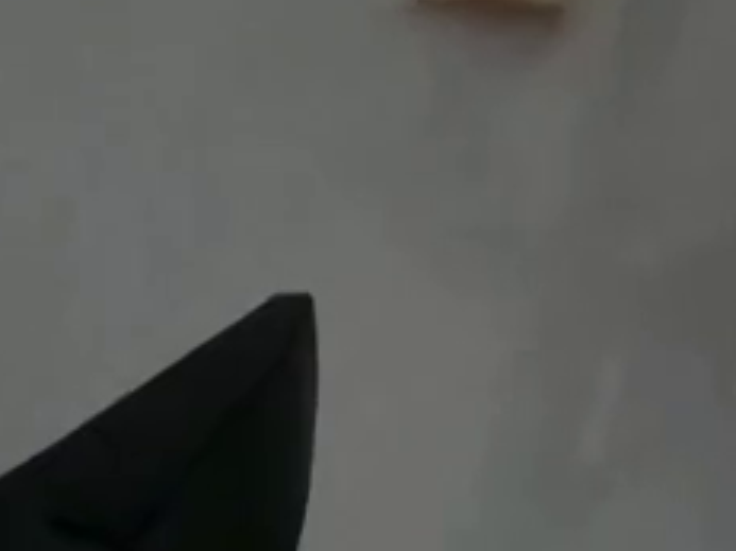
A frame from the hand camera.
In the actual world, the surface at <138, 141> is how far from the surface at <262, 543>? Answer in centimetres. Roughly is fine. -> 22
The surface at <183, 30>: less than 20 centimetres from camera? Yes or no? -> No.
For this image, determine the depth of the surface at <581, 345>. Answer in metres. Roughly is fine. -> 0.29
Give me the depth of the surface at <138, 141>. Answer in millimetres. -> 292
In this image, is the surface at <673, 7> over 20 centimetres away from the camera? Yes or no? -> Yes.
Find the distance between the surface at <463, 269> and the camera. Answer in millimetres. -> 298
